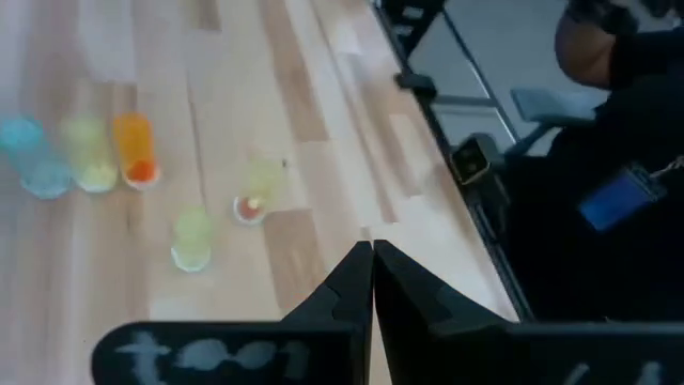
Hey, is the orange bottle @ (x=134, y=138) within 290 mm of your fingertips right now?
Yes.
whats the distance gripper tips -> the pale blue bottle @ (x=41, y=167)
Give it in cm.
Around 24.0 cm.
